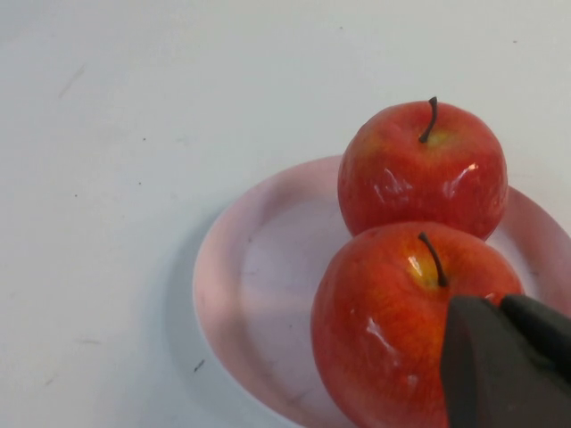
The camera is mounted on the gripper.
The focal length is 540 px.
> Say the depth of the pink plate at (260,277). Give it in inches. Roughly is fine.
11 inches.
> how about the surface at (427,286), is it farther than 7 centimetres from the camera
Yes.
